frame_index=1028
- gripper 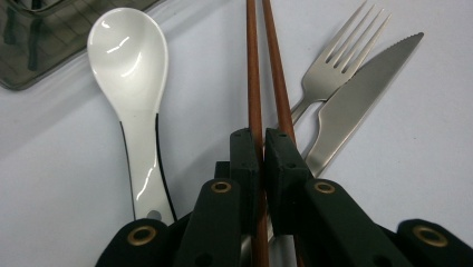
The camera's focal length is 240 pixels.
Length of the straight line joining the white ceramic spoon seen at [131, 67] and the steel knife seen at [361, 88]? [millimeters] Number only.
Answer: 131
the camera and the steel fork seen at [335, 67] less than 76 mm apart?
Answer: No
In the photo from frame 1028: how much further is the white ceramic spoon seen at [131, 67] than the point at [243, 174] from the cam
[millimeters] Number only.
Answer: 56
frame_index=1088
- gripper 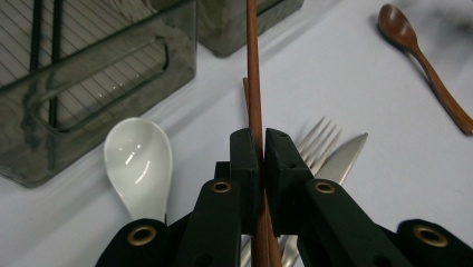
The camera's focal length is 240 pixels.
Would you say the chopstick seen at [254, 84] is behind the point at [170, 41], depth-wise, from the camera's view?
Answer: No
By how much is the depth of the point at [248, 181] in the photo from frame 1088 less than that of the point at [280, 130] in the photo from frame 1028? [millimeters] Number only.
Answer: 22
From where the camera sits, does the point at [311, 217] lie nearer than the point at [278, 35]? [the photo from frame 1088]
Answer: Yes
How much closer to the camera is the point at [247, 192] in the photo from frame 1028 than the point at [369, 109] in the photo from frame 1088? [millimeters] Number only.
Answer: 152
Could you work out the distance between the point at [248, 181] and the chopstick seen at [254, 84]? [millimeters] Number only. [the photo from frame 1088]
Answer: 59
